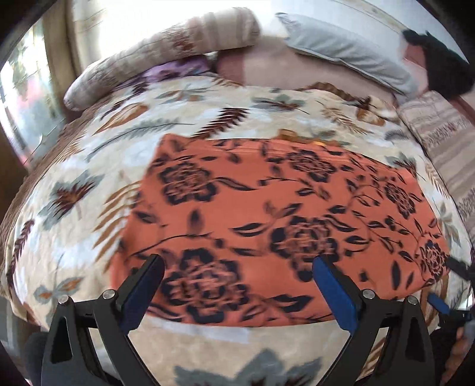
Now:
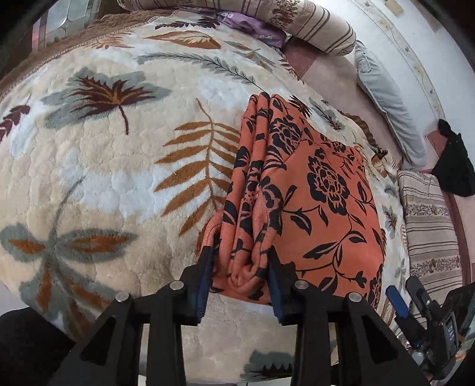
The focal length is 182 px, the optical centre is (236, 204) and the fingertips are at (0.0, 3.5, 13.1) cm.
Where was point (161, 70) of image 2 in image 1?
[100, 160]
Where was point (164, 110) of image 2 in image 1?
[99, 192]
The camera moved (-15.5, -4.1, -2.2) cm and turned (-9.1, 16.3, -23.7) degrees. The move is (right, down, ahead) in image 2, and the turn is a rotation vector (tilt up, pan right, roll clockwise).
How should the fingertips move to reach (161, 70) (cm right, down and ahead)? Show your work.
In image 1: (100, 160)
Lens distortion: too large to triangulate
Estimated depth ≈ 19.3 cm
Right of the camera ≈ -10.9 cm
Down from the camera ≈ -19.2 cm
Offset = (right, down, depth) - fingertips = (-10.9, -19.2, 19.3) - (0.0, 3.5, 13.1) = (-10.9, -22.7, 6.2) cm
Between the fingers? no
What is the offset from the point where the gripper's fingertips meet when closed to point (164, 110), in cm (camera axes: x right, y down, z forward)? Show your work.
In image 1: (99, 192)
Lens distortion: too large to triangulate
Estimated depth ≈ 16.9 cm
Right of the camera ≈ -7.9 cm
Down from the camera ≈ -10.3 cm
Offset = (right, down, depth) - fingertips = (-7.9, -10.3, 16.9) - (0.0, 3.5, 13.1) = (-7.9, -13.8, 3.8) cm
Between the fingers? no
